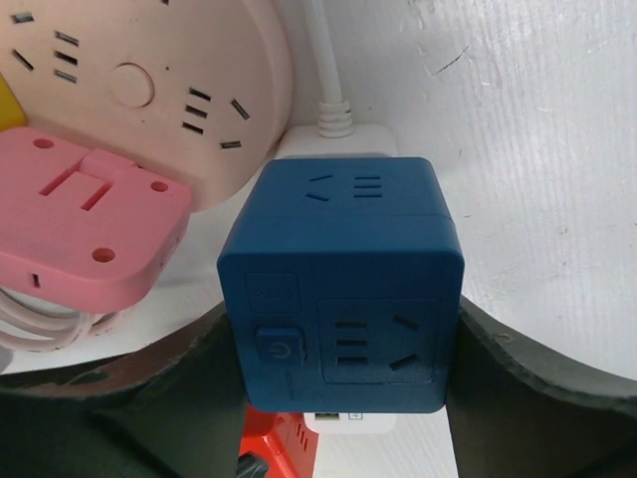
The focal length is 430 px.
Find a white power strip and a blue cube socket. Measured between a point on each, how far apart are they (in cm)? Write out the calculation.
White power strip: pixel (372, 141), depth ≈ 16.8 cm
Blue cube socket: pixel (342, 263), depth ≈ 9.7 cm
Gap in the image plane ≈ 4.5 cm
Depth gap = 16.8 - 9.7 = 7.1 cm
Total distance = √(gap in the image plane² + depth gap²) = √(4.5² + 7.1²) = 8.4 cm
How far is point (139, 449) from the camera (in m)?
0.063
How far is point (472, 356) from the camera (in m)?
0.101
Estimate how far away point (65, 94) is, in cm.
14.7
